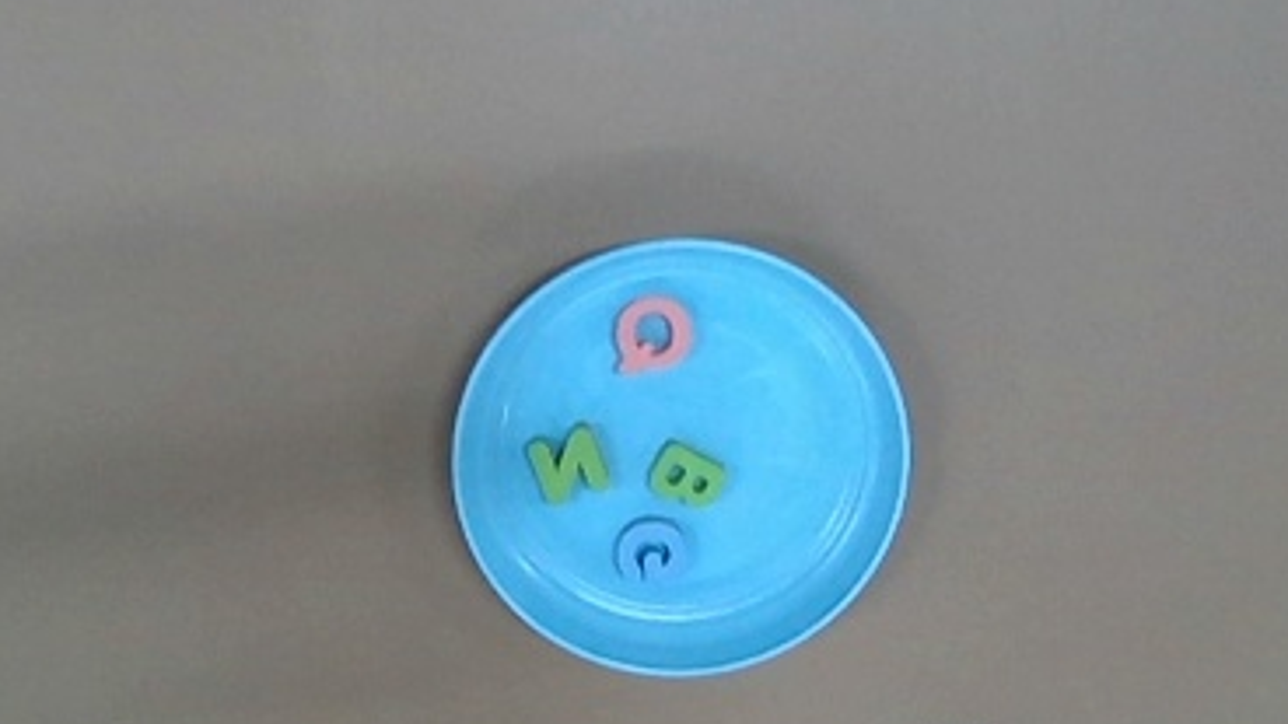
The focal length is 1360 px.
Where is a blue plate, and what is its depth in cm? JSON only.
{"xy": [684, 438], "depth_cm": 60.8}
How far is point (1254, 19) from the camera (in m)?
0.58
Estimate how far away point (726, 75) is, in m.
0.58
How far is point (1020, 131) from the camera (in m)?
0.59
